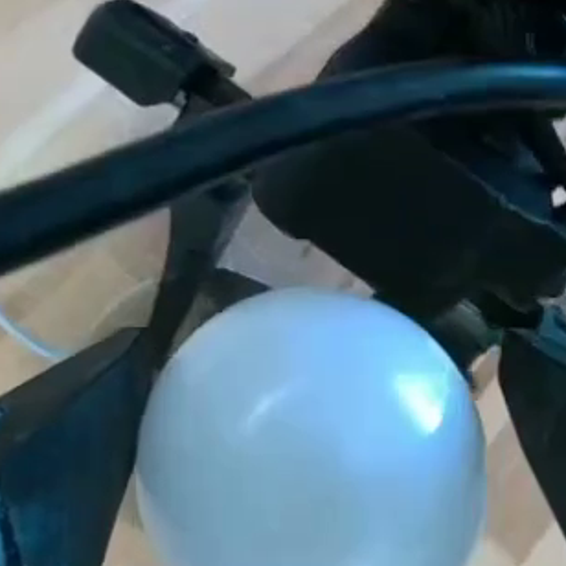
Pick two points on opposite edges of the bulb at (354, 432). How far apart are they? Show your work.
Actual size ≈ 5.2 cm
Edges: (142, 432), (480, 432)
Apparent size = 480 − 142 = 338 px
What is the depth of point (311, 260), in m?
0.257
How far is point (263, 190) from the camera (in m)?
0.114
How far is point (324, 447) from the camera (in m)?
0.083
